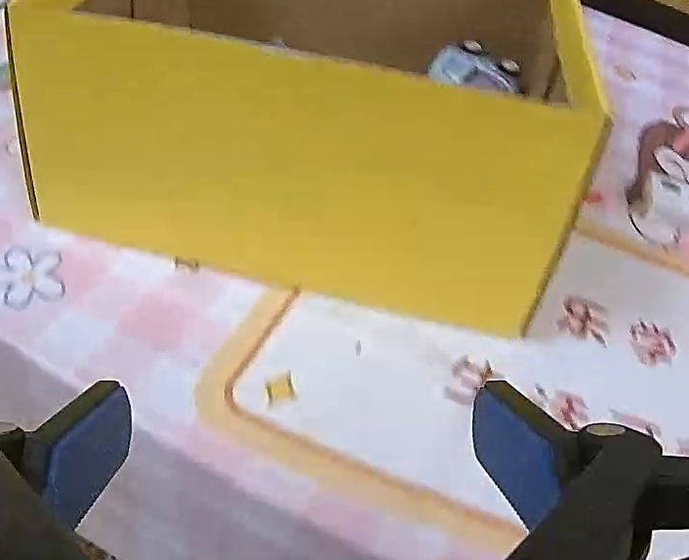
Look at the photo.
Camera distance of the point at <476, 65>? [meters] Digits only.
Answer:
0.428
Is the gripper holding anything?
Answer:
No, the gripper's jaws are open and empty.
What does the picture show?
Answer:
An open gripper with blue pads faces an open yellow box on a patterned pink and white tablecloth, with a small pale blue and grey object partly visible inside the box.
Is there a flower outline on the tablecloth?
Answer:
Yes, a flower outline is printed on the left side of the cloth.
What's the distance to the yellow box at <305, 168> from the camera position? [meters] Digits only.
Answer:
0.281
